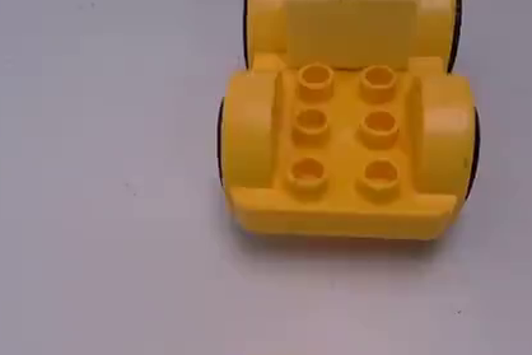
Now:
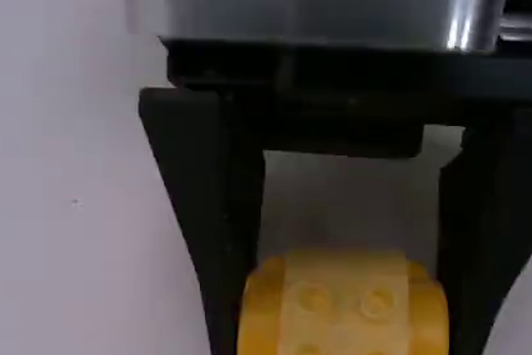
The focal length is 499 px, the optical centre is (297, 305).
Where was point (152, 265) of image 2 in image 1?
[183, 43]
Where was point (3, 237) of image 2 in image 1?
[24, 32]
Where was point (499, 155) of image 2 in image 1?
out of view
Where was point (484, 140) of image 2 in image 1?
out of view
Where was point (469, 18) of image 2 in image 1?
out of view
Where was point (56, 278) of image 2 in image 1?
[83, 59]
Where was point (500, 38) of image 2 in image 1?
out of view
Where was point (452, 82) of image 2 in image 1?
out of view
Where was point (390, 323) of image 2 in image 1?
out of view
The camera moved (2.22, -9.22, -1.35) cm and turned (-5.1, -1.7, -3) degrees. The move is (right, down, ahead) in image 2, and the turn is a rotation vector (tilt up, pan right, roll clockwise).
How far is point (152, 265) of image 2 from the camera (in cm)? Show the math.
Match in image 1: (183, 43)
Lens distortion: small
Corrected for the turn = (183, 43) rotated by (5.1, 1.7, 3) degrees = (208, -20)
Shift in y = -20 - 265 = -285 px
Pixels from centre = -20 - 305 = -325 px
Depth = (focal length · move down - pixels from centre · move ahead) / shift = (499 · (-9.22) - (-325) · (-1.35)) / (-285) = (-4600.78 - 438.75) / (-285) = -5039.53 / (-285) = 17.7 cm
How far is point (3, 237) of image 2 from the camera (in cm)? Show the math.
Match in image 1: (24, 32)
Lens distortion: small
Corrected for the turn = (24, 32) rotated by (5.1, 1.7, 3) degrees = (45, -38)
Shift in y = -38 - 237 = -275 px
Pixels from centre = -38 - 305 = -343 px
Depth = (focal length · move down - pixels from centre · move ahead) / shift = (499 · (-9.22) - (-343) · (-1.35)) / (-275) = (-4600.78 - 463.05) / (-275) = -5063.83 / (-275) = 18.4 cm
